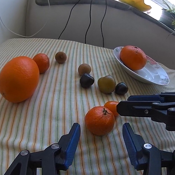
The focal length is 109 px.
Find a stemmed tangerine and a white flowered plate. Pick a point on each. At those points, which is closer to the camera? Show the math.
Stemmed tangerine: at (99, 120), depth ≈ 12.0 cm
White flowered plate: at (156, 78), depth ≈ 28.2 cm
Depths: 12.0 < 28.2
Closer: stemmed tangerine
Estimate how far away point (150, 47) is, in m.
0.525
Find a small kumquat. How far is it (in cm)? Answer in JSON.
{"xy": [111, 106], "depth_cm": 15.3}
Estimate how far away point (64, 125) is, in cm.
13.3
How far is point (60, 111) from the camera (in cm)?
14.4
